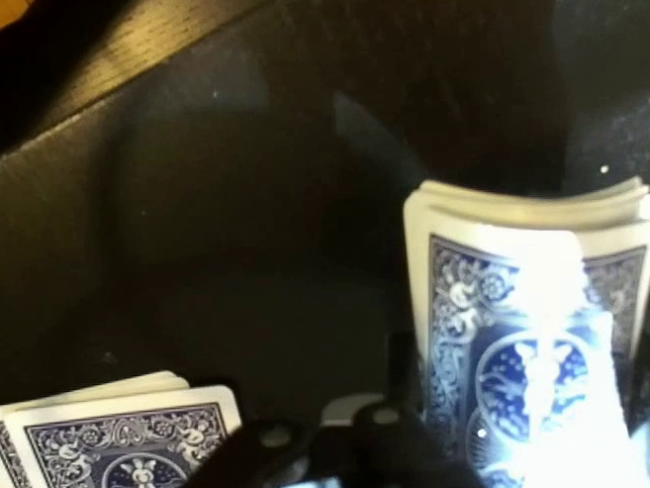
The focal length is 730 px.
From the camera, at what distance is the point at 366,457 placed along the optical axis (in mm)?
112

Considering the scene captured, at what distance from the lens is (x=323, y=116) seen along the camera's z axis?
17.0cm

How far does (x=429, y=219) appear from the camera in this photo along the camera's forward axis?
0.458 ft

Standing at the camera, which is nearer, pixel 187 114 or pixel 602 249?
pixel 602 249

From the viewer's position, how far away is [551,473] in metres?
0.14

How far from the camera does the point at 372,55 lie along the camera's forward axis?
16.5 centimetres

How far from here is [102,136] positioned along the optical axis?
0.582 ft

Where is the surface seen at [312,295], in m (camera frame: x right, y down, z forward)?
(-0.003, 0.013, 0.186)

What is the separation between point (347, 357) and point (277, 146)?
0.06 m

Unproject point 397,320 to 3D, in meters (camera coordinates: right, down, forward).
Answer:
(0.019, 0.020, 0.186)

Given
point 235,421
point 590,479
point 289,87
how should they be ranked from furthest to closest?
point 235,421 → point 289,87 → point 590,479

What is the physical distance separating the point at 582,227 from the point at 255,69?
81 millimetres

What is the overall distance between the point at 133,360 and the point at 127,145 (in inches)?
2.30

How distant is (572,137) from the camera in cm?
16.5

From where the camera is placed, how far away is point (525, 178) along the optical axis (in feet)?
0.56

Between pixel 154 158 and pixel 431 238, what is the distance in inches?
2.91

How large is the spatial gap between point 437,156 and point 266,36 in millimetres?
47

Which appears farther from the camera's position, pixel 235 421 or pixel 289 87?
pixel 235 421

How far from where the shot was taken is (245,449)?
0.370ft

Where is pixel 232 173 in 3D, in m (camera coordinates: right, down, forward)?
(-0.022, -0.017, 0.177)

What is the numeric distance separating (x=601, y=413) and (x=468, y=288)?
3.8cm

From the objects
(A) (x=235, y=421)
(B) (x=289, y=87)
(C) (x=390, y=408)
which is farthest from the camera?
(A) (x=235, y=421)

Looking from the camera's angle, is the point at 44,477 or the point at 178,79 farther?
the point at 44,477
